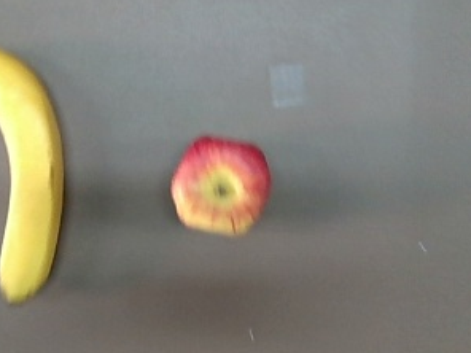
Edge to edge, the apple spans 6.6 centimeters.
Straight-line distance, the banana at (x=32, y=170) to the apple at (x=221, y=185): 13.1 centimeters.
